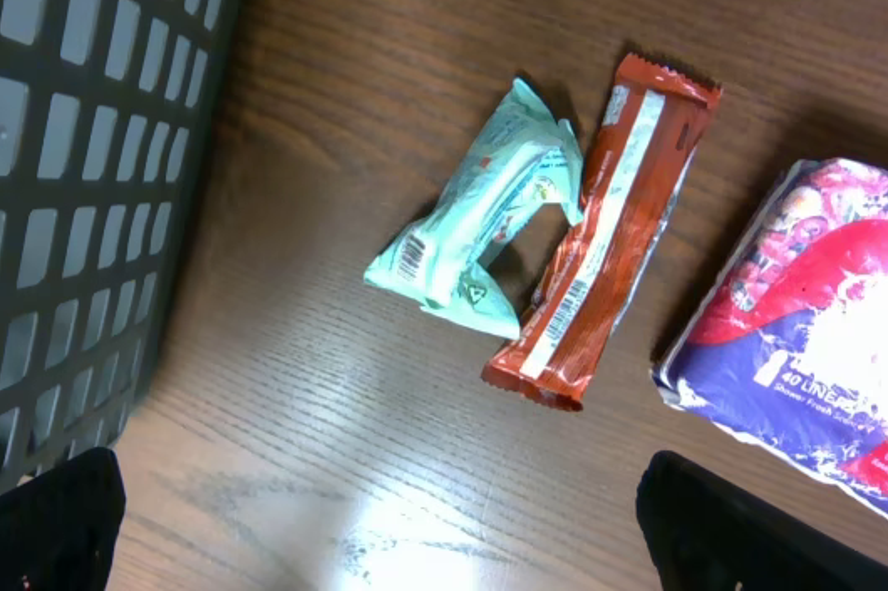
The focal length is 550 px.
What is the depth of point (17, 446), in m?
0.196
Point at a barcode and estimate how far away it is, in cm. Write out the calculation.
Position in the image: (414, 246)
Opposite edges: (406, 278), (415, 239)
Apparent size = sqrt((415 - 406)**2 + (278 - 239)**2) = 40 px
Actual size ~ 2.0 cm
Distance from the camera = focal length * actual size / apparent size = 550 * 2.0 / 40 = 27.5 cm
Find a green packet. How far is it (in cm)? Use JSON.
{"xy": [518, 169], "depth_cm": 23.9}
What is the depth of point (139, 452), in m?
0.342
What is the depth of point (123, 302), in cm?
24.5
